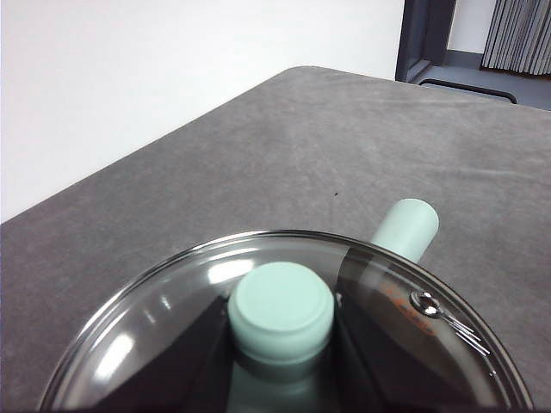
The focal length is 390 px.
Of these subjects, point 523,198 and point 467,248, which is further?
point 523,198

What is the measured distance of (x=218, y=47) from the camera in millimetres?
624

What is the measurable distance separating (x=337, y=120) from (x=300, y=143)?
93 mm

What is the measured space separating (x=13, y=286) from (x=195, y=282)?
0.275 meters

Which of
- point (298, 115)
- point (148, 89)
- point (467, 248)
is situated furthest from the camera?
point (298, 115)

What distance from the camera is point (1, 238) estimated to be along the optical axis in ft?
1.364

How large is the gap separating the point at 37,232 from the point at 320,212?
0.306 metres

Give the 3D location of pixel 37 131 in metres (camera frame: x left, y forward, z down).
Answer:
(0.274, 0.440, -0.085)

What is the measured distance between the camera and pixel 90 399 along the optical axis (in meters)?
0.139

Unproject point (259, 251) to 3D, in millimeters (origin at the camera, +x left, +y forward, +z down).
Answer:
(11, 200, 23)

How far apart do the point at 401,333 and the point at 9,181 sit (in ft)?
1.475

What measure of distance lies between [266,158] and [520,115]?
1.320 feet

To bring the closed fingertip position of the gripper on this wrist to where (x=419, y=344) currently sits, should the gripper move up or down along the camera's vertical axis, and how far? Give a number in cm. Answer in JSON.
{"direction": "down", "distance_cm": 2.5}

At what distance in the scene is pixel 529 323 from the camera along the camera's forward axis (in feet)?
1.040

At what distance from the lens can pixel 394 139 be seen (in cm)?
55.9

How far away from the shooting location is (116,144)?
0.528 m

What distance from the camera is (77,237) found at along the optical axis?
414 mm

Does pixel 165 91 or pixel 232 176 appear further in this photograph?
pixel 165 91

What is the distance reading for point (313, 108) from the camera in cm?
64.9

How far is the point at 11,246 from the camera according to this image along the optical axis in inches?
15.95

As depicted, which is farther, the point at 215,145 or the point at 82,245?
the point at 215,145

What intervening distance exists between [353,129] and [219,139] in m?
0.199

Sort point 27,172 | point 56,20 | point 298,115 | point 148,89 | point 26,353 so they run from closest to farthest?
point 26,353
point 56,20
point 27,172
point 148,89
point 298,115

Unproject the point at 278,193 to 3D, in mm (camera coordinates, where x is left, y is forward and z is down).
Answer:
(4, 465, -17)

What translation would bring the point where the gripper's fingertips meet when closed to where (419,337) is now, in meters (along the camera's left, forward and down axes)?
(-0.054, 0.035, 0.023)

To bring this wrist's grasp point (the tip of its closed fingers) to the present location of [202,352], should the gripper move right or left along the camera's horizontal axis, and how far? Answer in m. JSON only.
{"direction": "left", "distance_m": 0.018}

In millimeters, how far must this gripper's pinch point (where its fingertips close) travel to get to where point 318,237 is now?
80
